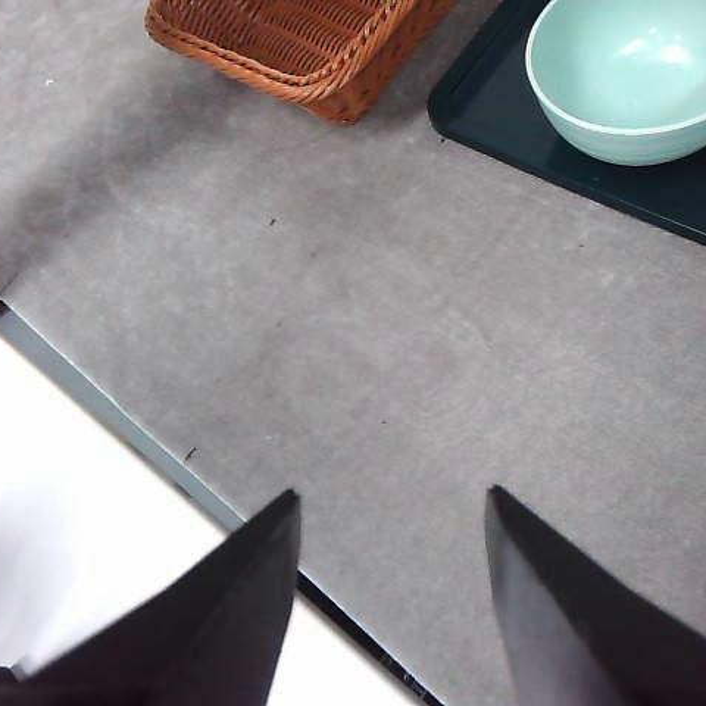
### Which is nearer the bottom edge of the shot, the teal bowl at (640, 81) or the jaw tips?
The jaw tips

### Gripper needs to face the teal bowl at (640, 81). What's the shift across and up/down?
Right by 5.7 inches; up by 3.1 inches

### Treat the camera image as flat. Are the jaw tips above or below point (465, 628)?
Above

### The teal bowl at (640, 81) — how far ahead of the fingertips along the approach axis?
12.2 inches

